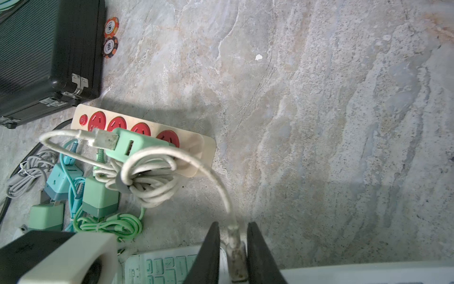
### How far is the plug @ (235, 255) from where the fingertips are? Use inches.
0.7 inches

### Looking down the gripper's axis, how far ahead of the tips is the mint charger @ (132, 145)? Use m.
0.060 meters

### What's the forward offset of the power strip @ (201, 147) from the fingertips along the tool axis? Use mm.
89 millimeters

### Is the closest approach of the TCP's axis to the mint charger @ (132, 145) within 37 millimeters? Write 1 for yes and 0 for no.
0

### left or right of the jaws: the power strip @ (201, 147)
left

